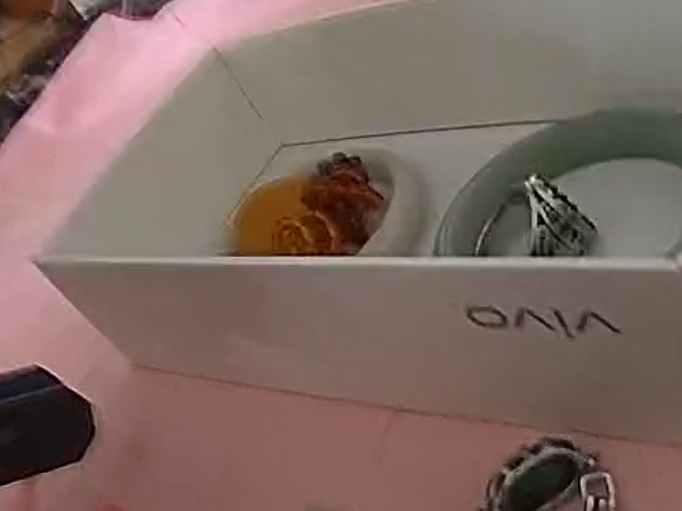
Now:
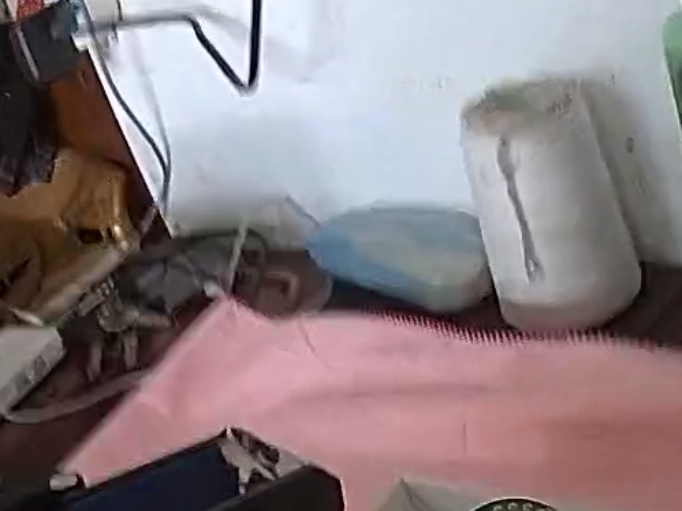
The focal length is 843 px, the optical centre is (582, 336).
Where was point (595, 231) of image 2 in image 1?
out of view
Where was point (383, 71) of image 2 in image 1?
out of view
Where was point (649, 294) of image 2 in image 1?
out of view
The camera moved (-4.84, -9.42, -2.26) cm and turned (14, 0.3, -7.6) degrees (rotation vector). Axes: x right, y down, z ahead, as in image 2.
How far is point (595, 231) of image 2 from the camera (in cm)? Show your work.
In image 1: out of view, so can't triangulate
Depth by eye ~ 39.9 cm
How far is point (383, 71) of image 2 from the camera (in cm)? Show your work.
In image 1: out of view, so can't triangulate
Depth by eye ~ 46.6 cm
